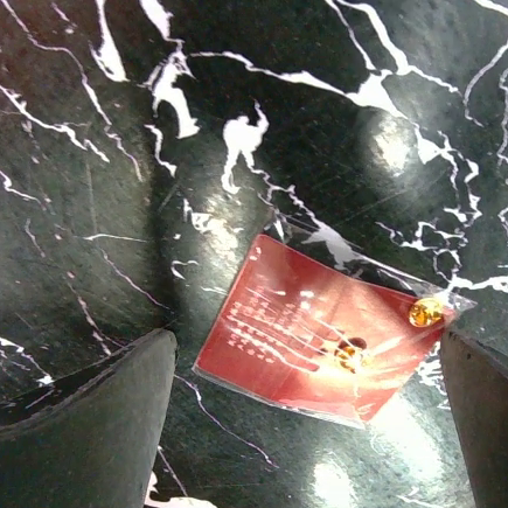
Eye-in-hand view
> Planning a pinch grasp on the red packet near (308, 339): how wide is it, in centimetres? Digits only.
7.0
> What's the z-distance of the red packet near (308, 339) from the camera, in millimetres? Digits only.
149
